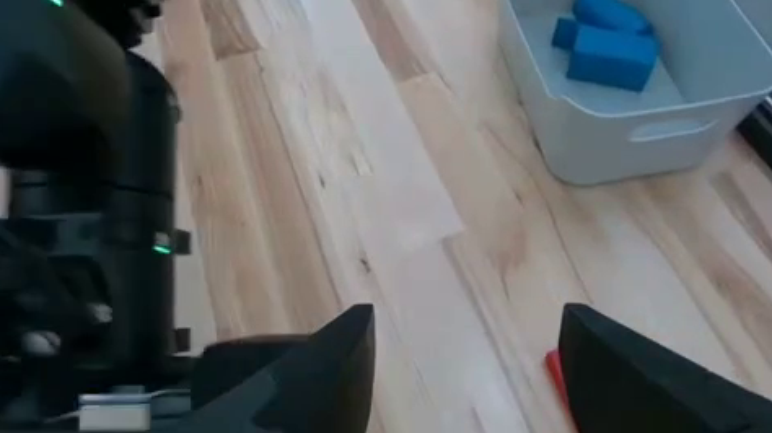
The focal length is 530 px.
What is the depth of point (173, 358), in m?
0.198
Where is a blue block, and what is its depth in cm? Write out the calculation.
Pixel: (613, 56)
Edge pixels: (573, 50), (653, 66)
Size in pixels = sqrt((653 - 573)^2 + (66 - 50)^2) = 82 px
True size: about 6.0 cm
Depth = focal length * true size / size in pixels = 530 * 6.0 / 82 = 38.8 cm
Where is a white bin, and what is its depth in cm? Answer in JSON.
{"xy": [616, 134], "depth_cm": 32.1}
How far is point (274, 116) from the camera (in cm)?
41.8
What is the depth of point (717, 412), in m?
0.063
